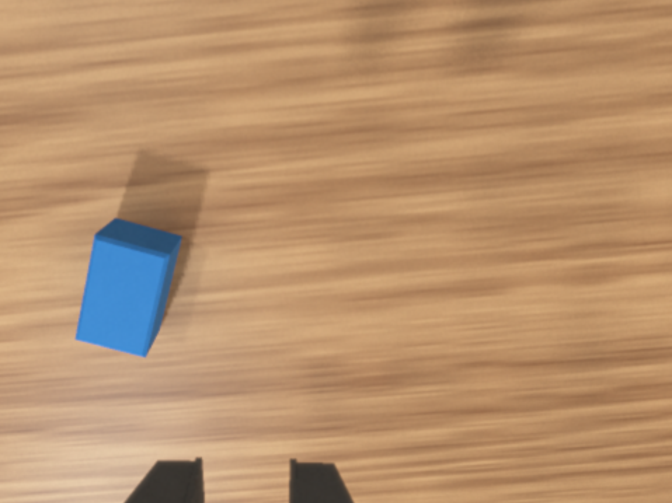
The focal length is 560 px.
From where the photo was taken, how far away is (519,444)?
203mm

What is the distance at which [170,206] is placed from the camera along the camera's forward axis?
0.551 feet

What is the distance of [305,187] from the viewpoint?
17.0 centimetres

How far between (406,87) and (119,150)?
0.09 meters

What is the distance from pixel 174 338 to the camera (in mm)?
181

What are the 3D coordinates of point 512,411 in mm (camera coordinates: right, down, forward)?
(61, 56, 199)

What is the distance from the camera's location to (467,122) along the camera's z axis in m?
0.17

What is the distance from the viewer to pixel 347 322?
7.25 inches

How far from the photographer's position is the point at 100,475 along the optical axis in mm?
194

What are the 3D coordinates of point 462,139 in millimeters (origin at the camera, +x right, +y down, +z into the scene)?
(37, -33, 170)

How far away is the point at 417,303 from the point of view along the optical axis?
0.604 feet

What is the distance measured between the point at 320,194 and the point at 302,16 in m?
0.05

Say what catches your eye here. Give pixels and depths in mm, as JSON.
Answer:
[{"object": "block", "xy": [126, 286], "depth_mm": 152}]
